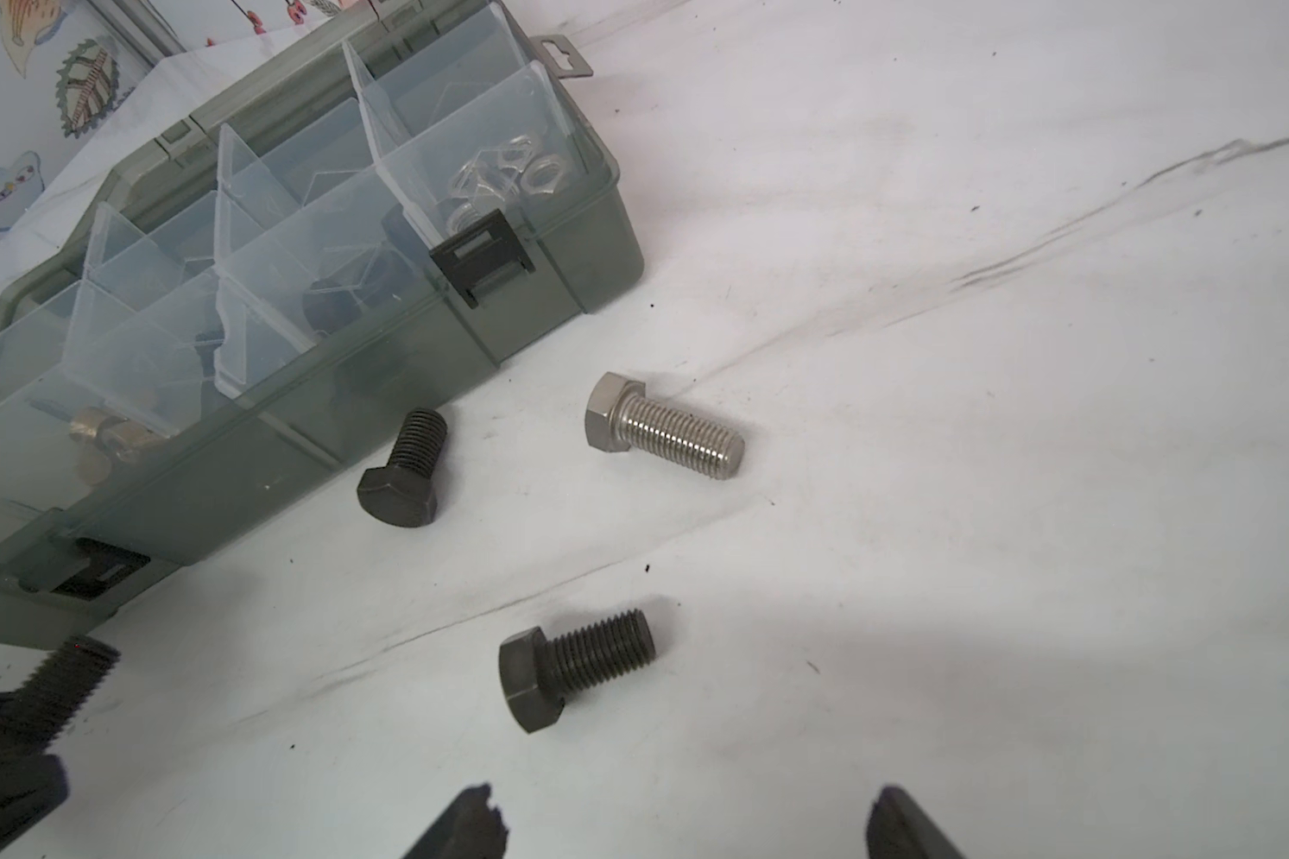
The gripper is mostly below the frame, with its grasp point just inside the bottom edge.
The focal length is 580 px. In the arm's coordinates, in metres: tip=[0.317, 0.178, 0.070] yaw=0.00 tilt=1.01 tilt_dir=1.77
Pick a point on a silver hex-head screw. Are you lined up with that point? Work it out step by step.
Silver hex-head screw: at (663, 428)
Going straight down, the gripper lands at: (739, 823)
Gap right in the image ≈ -0.014 m
Gap up in the image ≈ 0.102 m
Image right, in the arm's axes = (cos(yaw), sin(yaw)) = (cos(0.00), sin(0.00)) = (1.000, 0.000)
Image up, in the arm's axes = (-sin(yaw), cos(yaw)) = (0.000, 1.000)
Move = gap right · image right + gap up · image up = -0.014 · (1.000, 0.000) + 0.102 · (0.000, 1.000) = (-0.014, 0.102) m
New position = tip + move = (0.317, 0.178) + (-0.014, 0.102) = (0.303, 0.280) m
Distance to move = √((-0.014)² + 0.102²) = 0.103 m
Lined up (within 0.02 m)? 0.103 ≥ 0.02, so no
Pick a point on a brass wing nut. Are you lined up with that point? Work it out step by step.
Brass wing nut: at (106, 432)
Going straight down, the gripper lands at: (739, 823)
Gap right in the image ≈ -0.258 m
Gap up in the image ≈ 0.140 m
Image right, in the arm's axes = (cos(yaw), sin(yaw)) = (cos(0.00), sin(0.00)) = (1.000, 0.000)
Image up, in the arm's axes = (-sin(yaw), cos(yaw)) = (0.000, 1.000)
Move = gap right · image right + gap up · image up = -0.258 · (1.000, 0.000) + 0.140 · (0.000, 1.000) = (-0.258, 0.140) m
New position = tip + move = (0.317, 0.178) + (-0.258, 0.140) = (0.059, 0.318) m
Distance to move = √((-0.258)² + 0.140²) = 0.294 m
Lined up (within 0.02 m)? 0.294 ≥ 0.02, so no
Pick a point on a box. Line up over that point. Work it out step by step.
Box: at (406, 365)
Going straight down, the gripper lands at: (739, 823)
Gap right in the image ≈ -0.108 m
Gap up in the image ≈ 0.139 m
Image right, in the arm's axes = (cos(yaw), sin(yaw)) = (cos(0.00), sin(0.00)) = (1.000, 0.000)
Image up, in the arm's axes = (-sin(yaw), cos(yaw)) = (0.000, 1.000)
Move = gap right · image right + gap up · image up = -0.108 · (1.000, 0.000) + 0.139 · (0.000, 1.000) = (-0.108, 0.139) m
New position = tip + move = (0.317, 0.178) + (-0.108, 0.139) = (0.209, 0.317) m
Distance to move = √((-0.108)² + 0.139²) = 0.176 m
Lined up already (within 0.02 m)? 0.176 ≥ 0.02, so no
